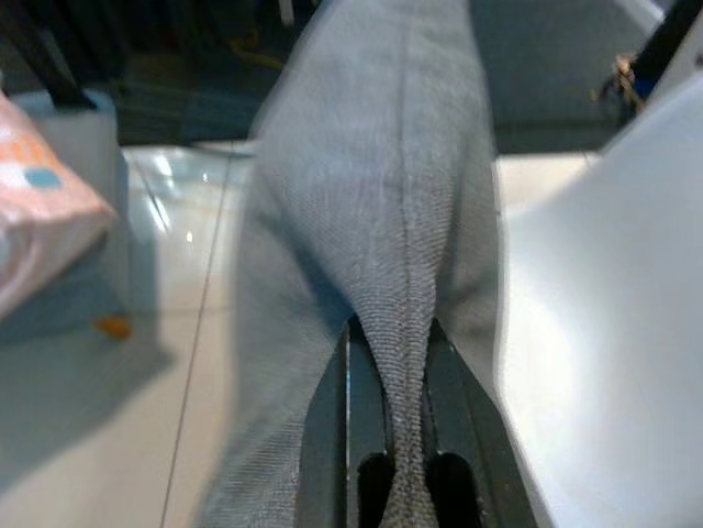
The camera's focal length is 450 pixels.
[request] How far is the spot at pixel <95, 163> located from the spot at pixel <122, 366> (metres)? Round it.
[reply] roughly 0.43 m
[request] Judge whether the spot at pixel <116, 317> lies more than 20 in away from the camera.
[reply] yes
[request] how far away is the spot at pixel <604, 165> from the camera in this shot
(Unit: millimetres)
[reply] roughly 472 mm
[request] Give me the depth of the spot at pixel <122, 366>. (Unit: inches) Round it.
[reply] roughly 37 in
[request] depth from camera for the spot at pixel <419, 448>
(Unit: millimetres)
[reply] roughly 71 mm
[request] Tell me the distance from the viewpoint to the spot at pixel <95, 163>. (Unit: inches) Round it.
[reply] roughly 34 in
